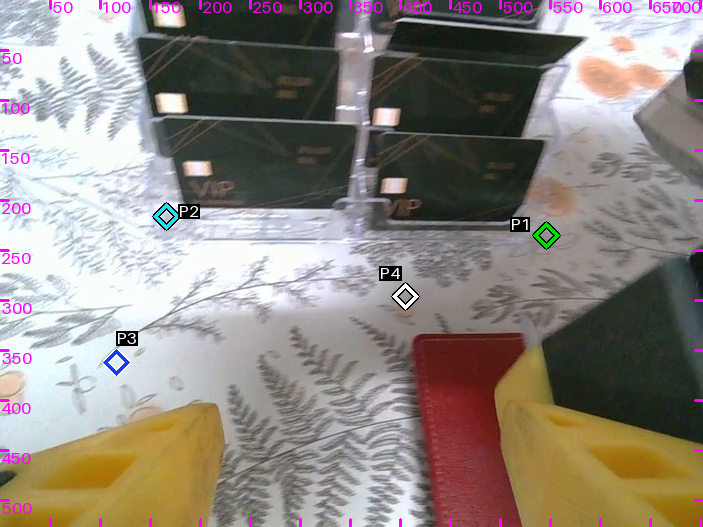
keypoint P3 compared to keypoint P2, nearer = Keypoint P3.
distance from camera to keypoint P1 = 25.0 centimetres.
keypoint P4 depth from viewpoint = 21.9 centimetres.
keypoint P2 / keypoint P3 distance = 7.6 centimetres.
